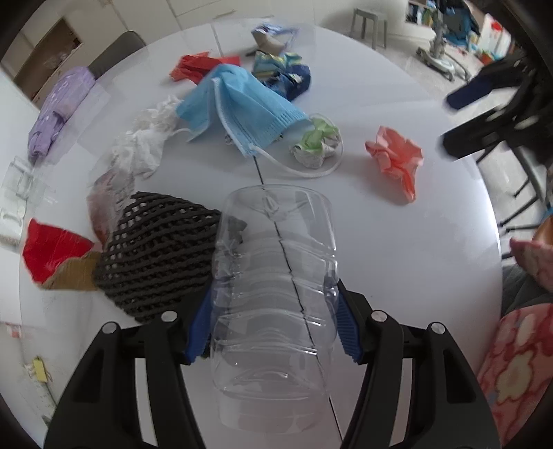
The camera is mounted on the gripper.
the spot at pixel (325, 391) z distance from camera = 11.5 centimeters
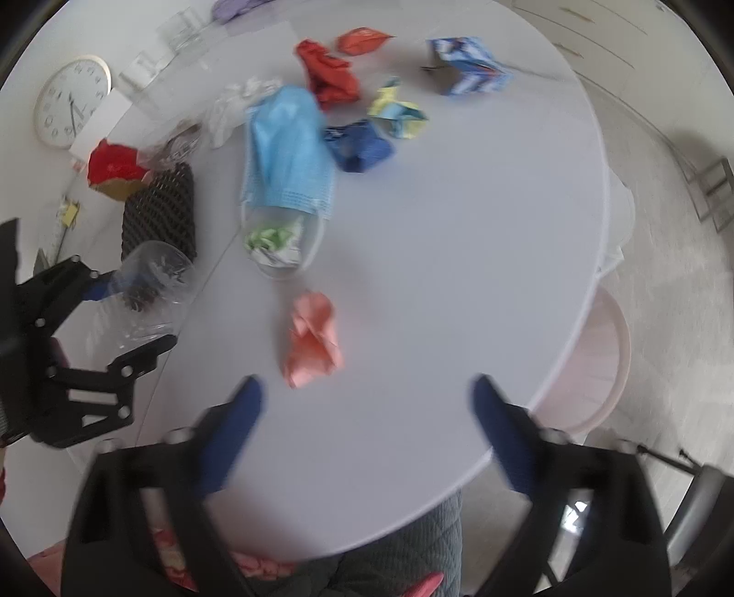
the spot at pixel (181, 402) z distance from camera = 18.5 centimeters
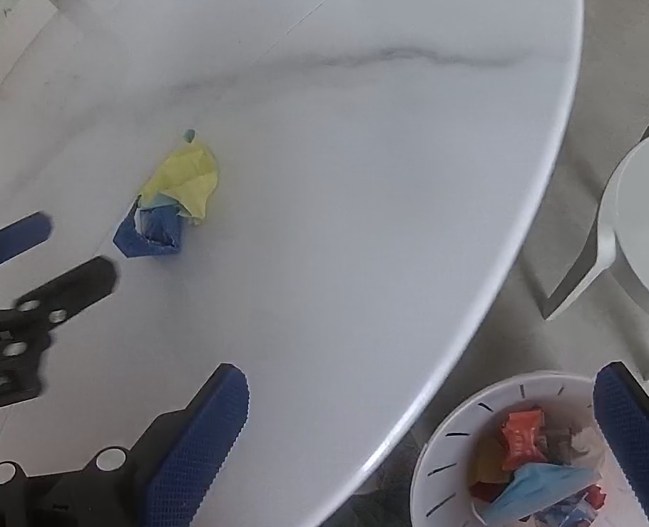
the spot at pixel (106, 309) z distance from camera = 28.3 centimeters
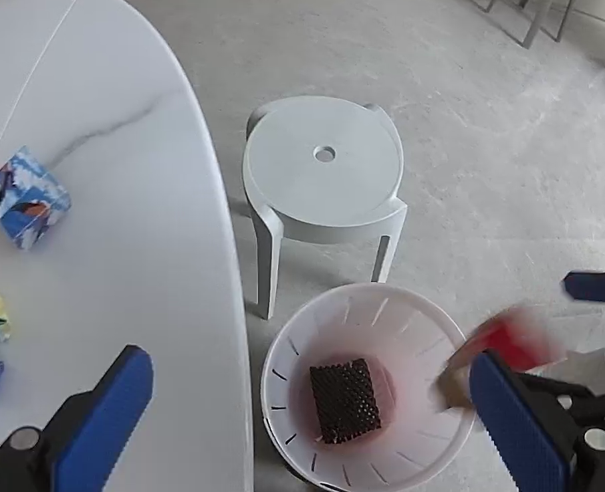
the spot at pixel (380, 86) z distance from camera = 131.9 centimeters
